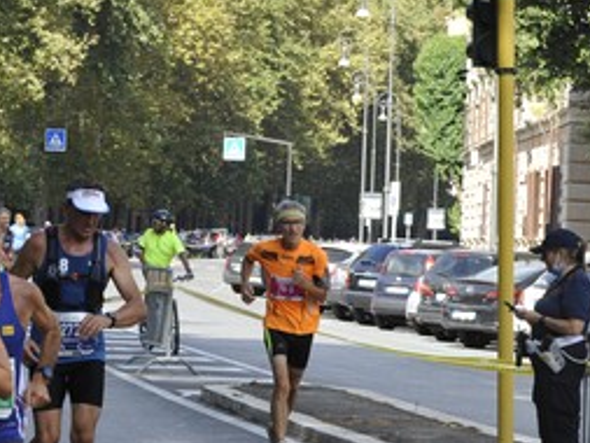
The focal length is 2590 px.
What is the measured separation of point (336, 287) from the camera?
170ft

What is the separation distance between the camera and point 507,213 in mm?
17343

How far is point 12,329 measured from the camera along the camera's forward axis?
32.5 ft

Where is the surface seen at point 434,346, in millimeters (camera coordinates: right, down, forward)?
(2242, 1999, 41383)

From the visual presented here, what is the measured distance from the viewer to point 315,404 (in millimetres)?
22728

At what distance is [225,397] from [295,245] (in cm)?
587

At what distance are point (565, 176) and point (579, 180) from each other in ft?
1.59

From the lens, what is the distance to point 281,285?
17980 mm

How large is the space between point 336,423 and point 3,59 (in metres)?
38.2

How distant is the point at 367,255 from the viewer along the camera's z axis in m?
51.7

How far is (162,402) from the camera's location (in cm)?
2466

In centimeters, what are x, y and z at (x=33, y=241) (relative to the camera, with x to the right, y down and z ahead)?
(-129, 10, 1275)

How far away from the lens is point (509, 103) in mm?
17192

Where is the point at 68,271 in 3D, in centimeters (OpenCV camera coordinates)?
(-111, 25, 1272)

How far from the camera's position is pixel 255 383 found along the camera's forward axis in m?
25.4

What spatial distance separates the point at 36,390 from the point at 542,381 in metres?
6.16
